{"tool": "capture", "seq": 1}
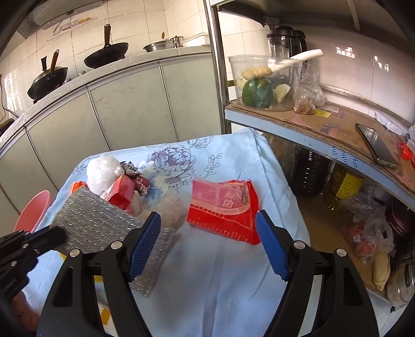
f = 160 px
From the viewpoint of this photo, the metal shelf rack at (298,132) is 319 millimeters away.
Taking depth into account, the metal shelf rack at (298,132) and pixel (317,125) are 53 millimeters apart.
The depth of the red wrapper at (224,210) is 165 millimeters.
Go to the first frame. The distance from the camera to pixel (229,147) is 308 millimeters.
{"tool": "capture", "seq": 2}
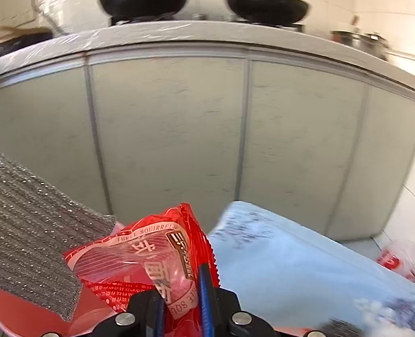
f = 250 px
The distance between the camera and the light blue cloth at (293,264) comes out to 283 millimeters.
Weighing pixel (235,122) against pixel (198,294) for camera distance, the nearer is pixel (198,294).
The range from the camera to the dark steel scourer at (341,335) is 160 millimeters.
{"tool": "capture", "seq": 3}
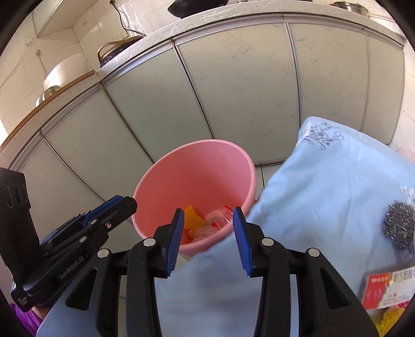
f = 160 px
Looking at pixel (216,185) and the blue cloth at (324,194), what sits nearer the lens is the blue cloth at (324,194).
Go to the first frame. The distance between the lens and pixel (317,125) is 296 millimeters.
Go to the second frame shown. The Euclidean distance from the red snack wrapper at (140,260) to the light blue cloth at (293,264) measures 236 millimeters.
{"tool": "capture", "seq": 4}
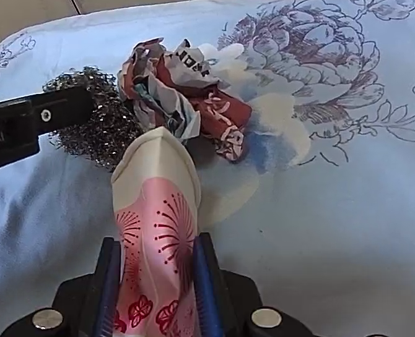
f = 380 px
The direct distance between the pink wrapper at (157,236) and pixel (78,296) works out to 32 millimeters.
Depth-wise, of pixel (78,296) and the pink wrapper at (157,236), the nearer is pixel (78,296).
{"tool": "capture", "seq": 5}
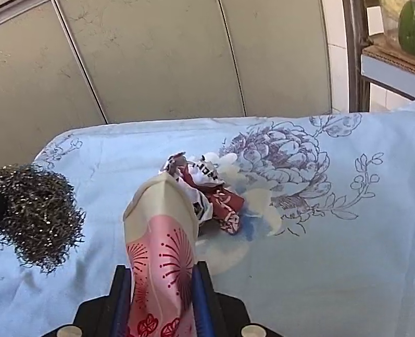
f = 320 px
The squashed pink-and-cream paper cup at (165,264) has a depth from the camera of 111 millimeters.
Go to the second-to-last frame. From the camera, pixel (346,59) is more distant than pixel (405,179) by 62 millimeters.
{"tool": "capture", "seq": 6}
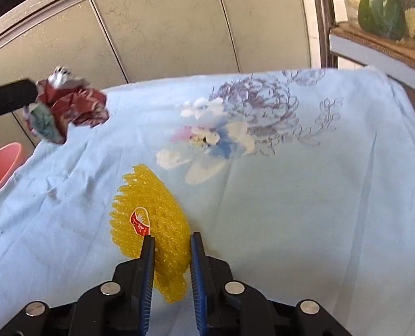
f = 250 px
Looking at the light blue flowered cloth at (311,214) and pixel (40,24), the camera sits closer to the light blue flowered cloth at (311,214).
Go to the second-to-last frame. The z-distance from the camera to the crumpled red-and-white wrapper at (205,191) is 244 millimeters.
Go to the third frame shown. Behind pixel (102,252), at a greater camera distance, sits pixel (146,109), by 562 millimeters.
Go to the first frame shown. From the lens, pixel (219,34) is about 340 millimeters away.
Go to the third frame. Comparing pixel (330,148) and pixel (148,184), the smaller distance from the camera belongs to pixel (330,148).
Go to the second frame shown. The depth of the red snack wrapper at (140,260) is 112 millimeters.
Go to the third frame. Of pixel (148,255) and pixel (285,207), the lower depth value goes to pixel (148,255).
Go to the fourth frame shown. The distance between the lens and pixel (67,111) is 169 millimeters.
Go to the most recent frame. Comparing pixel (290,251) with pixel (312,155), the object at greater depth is pixel (312,155).
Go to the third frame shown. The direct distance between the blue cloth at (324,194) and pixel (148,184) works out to 308 millimeters.
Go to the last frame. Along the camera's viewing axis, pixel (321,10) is 362 millimeters out.
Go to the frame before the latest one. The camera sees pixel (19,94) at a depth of 656 millimeters.
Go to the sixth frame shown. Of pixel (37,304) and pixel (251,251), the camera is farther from pixel (251,251).
